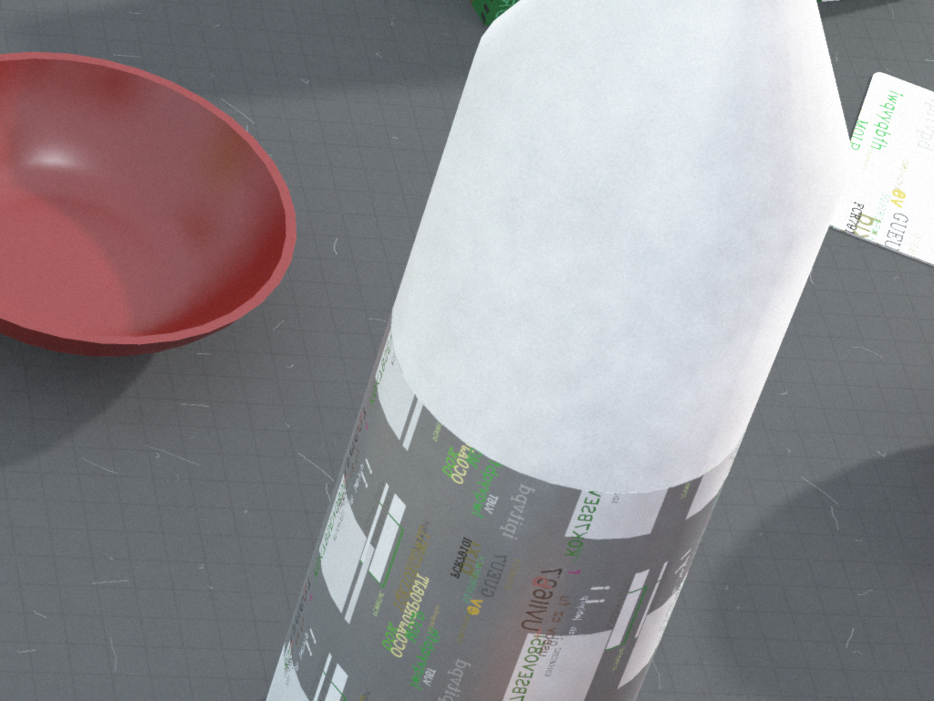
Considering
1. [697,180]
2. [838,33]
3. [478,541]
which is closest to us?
[697,180]

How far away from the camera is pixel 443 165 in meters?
0.963

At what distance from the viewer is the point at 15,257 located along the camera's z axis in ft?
3.968

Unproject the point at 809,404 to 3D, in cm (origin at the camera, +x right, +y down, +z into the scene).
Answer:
(10.1, 1.6, 125.6)

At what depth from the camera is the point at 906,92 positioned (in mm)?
1380

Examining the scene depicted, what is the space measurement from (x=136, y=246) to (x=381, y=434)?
244 mm

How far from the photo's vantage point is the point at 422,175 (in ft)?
4.227

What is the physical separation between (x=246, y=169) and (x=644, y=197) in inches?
12.98

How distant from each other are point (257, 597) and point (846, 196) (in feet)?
0.929

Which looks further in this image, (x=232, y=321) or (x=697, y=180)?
(x=232, y=321)

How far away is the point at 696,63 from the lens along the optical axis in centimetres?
91.2

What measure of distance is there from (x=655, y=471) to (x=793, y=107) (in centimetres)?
9.7

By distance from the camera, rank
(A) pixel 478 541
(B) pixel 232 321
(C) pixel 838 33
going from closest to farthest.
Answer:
(A) pixel 478 541 → (B) pixel 232 321 → (C) pixel 838 33

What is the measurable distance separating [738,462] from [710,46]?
334mm

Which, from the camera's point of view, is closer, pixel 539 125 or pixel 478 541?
pixel 539 125

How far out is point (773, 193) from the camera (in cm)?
92.6

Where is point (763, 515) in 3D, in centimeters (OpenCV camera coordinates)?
(8.5, 4.7, 121.5)

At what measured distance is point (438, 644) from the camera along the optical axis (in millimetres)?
1010

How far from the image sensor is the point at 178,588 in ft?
3.726

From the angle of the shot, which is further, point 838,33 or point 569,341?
point 838,33

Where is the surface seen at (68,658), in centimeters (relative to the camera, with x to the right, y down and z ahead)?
(-10.4, 8.0, 110.7)

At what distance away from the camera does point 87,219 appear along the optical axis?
1.229 meters

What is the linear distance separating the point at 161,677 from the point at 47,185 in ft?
0.614
